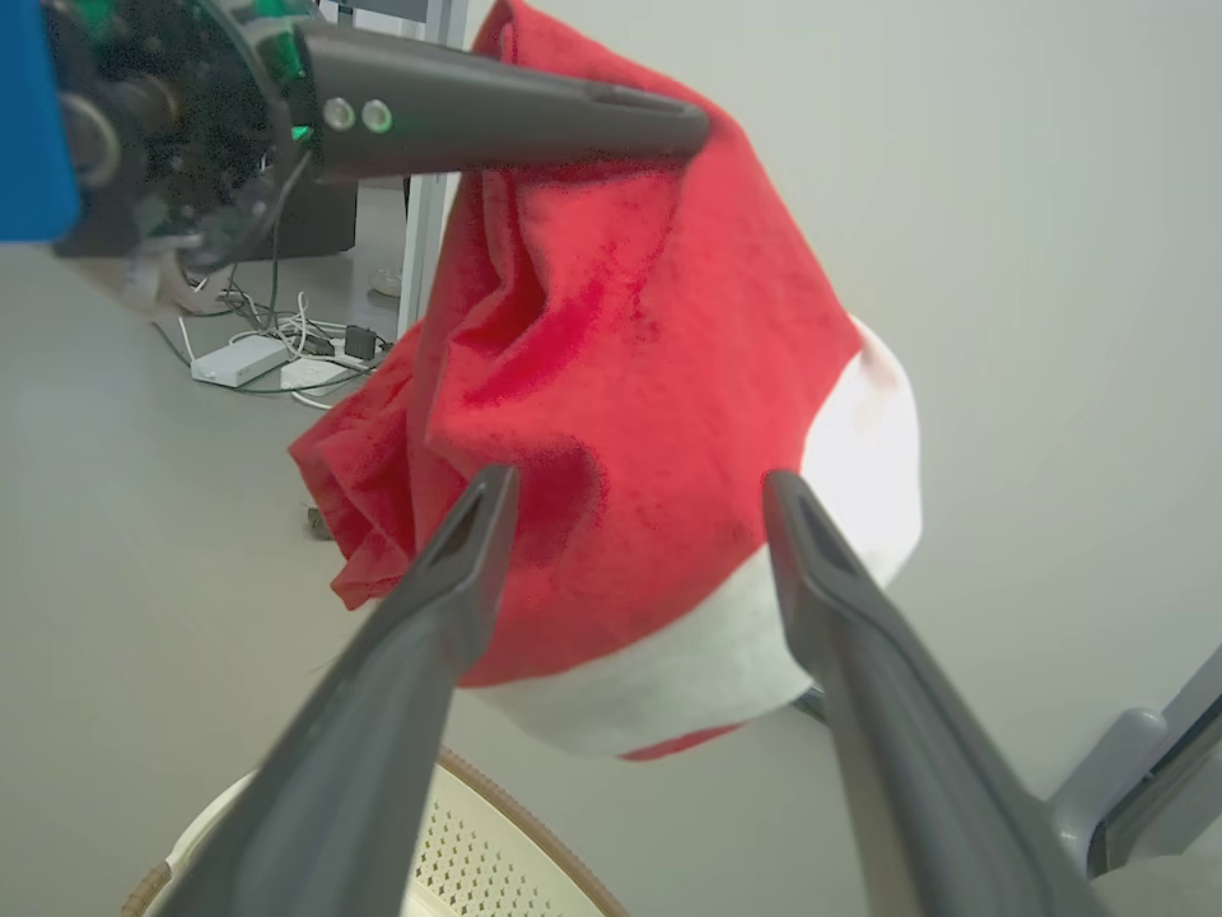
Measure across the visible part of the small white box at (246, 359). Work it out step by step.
Real size ≈ 17.3 cm
Edge pixels: (199, 380), (282, 344)
Size in pixels = √((282 − 199)² + (380 − 344)²) = 90 px
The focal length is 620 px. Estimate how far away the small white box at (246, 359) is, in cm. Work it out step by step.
Distance from the camera = focal length × real size / size in pixels = 620 × 17.3 / 90 = 119.2 cm
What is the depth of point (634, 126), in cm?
12.2
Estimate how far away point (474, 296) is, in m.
0.13
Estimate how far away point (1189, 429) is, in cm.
50.8
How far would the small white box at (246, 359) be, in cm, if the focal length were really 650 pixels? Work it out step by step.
Distance from the camera = focal length × real size / size in pixels = 650 × 17.3 / 90 = 124.9 cm
